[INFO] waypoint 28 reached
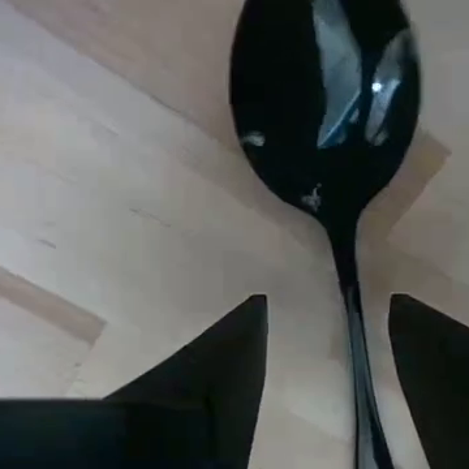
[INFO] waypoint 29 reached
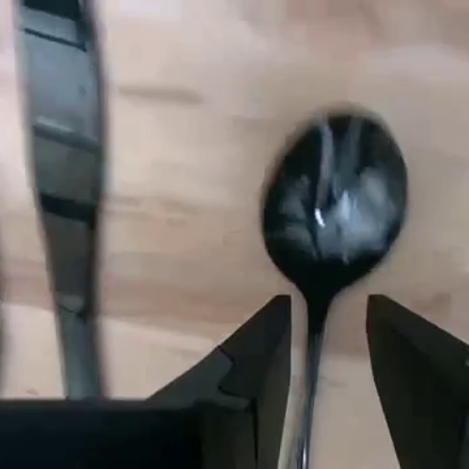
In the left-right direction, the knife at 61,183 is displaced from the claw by 75 millimetres left.
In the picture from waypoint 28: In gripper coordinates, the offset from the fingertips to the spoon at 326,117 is 2 millimetres left, 48 millimetres up and 1 millimetre back.
